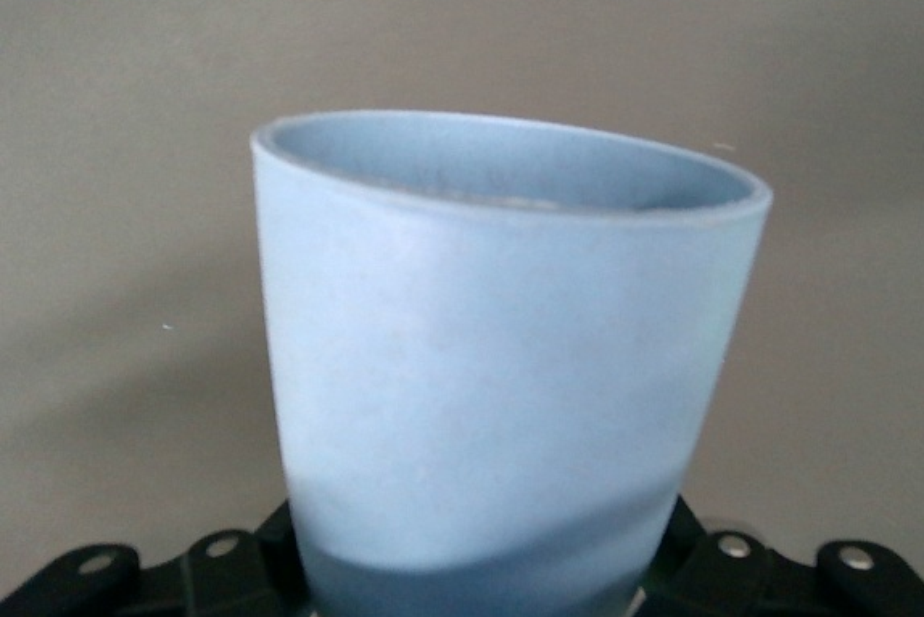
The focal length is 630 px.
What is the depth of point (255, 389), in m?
0.498
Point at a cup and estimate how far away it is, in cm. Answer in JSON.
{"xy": [503, 298], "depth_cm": 7.6}
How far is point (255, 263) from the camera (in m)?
0.443
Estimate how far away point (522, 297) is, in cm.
7.6
